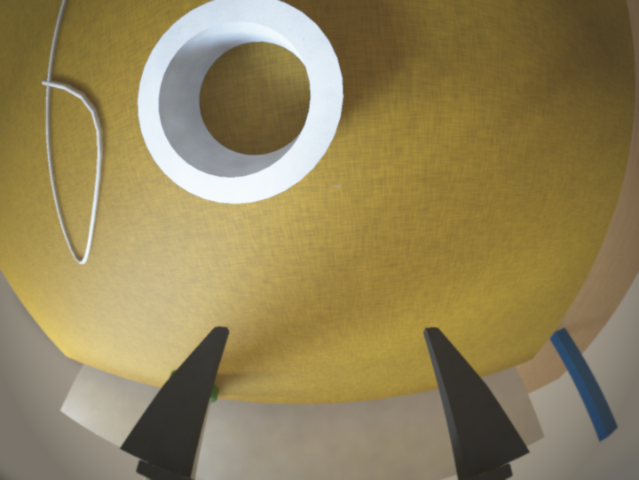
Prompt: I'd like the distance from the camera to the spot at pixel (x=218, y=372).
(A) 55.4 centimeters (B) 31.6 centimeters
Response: B

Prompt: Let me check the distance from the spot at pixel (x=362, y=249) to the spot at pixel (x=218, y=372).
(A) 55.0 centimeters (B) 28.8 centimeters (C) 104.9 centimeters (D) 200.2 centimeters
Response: B

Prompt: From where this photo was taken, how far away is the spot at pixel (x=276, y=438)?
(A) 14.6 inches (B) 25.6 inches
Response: A

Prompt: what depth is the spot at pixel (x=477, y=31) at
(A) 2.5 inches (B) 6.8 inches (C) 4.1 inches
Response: C

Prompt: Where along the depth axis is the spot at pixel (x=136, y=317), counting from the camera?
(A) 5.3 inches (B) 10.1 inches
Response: B

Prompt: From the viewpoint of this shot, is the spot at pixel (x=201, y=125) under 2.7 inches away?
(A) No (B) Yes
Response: A

